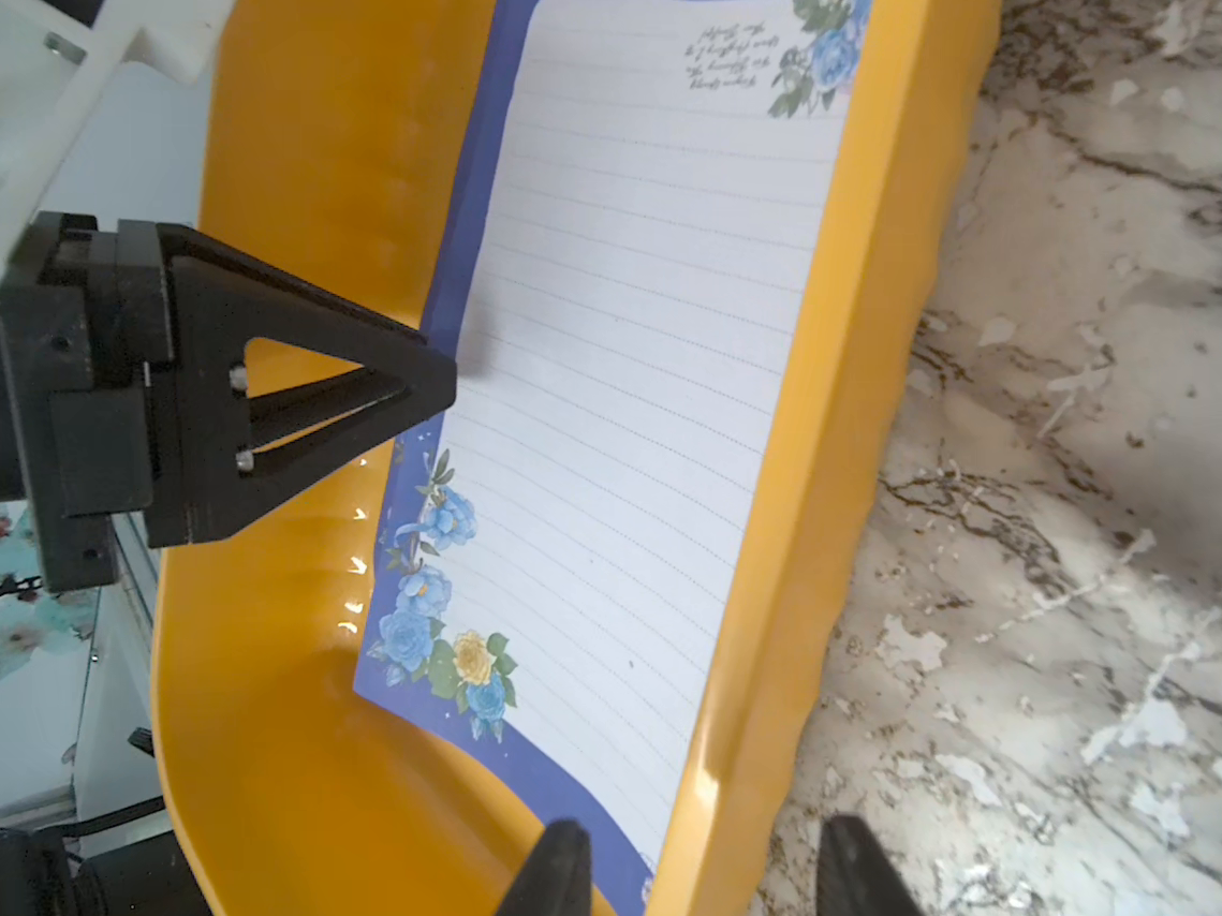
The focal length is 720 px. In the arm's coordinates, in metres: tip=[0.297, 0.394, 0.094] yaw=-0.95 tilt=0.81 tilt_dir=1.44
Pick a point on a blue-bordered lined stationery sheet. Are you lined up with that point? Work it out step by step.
Blue-bordered lined stationery sheet: pixel (667, 86)
Spot straight below the gripper: (922, 712)
Error right in the image ≈ -0.062 m
Error up in the image ≈ 0.150 m
Image right, in the arm's axes = (cos(yaw), sin(yaw)) = (cos(-0.95), sin(-0.95)) = (0.582, -0.813)
Image up, in the arm's axes = (-sin(yaw), cos(yaw)) = (0.813, 0.582)
Move = error right · image right + error up · image up = -0.062 · (0.582, -0.813) + 0.150 · (0.813, 0.582) = (0.086, 0.138) m
Goal = tip + move = (0.297, 0.394) + (0.086, 0.138) = (0.383, 0.532) m
Distance to move = √(0.086² + 0.138²) = 0.163 m
Lined up (within 0.02 m)? 0.163 ≥ 0.02, so no
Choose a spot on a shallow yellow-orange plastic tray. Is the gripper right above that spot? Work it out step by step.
Shallow yellow-orange plastic tray: pixel (352, 837)
Spot straight below the gripper: (922, 712)
Error right in the image ≈ -0.196 m
Error up in the image ≈ -0.068 m
Image right, in the arm's axes = (cos(yaw), sin(yaw)) = (cos(-0.95), sin(-0.95)) = (0.582, -0.813)
Image up, in the arm's axes = (-sin(yaw), cos(yaw)) = (0.813, 0.582)
Move = error right · image right + error up · image up = -0.196 · (0.582, -0.813) + (-0.068) · (0.813, 0.582) = (-0.169, 0.120) m
Goal = tip + move = (0.297, 0.394) + (-0.169, 0.120) = (0.128, 0.514) m
Distance to move = √((-0.169)² + 0.120²) = 0.207 m
Lined up (within 0.02 m)? 0.207 ≥ 0.02, so no
